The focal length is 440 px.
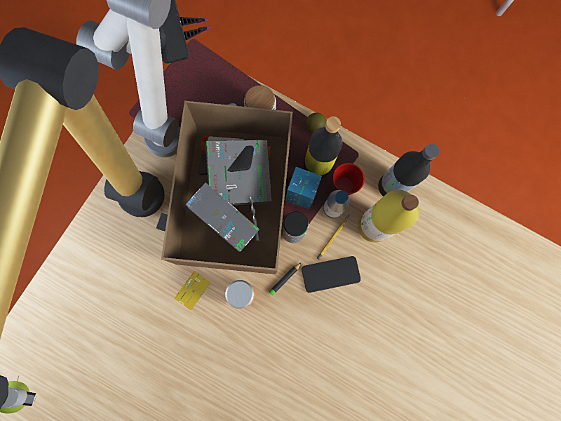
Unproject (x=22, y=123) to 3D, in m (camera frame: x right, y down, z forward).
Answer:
(-0.354, -0.120, 0.603)

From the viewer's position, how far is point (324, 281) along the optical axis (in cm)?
114.0

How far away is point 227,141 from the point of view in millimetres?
1067

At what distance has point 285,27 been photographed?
1966 mm

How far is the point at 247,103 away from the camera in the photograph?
3.635 feet

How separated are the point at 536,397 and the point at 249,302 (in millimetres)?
768

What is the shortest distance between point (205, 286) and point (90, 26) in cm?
65.7

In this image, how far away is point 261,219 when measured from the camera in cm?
117.1

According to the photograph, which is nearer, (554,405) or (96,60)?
(96,60)

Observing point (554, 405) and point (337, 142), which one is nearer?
point (337, 142)

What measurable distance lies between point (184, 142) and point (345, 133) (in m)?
0.448

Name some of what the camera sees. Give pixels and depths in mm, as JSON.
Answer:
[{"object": "cup", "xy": [348, 178], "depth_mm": 1195}, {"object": "marker", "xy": [284, 279], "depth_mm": 1131}, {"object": "ball", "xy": [315, 121], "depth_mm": 1169}, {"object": "bottle", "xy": [408, 170], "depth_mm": 993}]

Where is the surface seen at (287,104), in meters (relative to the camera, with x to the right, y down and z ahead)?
(0.021, -0.299, 1.239)

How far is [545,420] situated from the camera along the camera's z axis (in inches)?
43.21

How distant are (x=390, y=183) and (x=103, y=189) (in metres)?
0.754

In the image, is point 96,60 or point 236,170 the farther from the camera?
point 236,170

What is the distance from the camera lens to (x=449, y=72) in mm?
1947

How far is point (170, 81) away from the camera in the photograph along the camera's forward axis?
1.242 metres
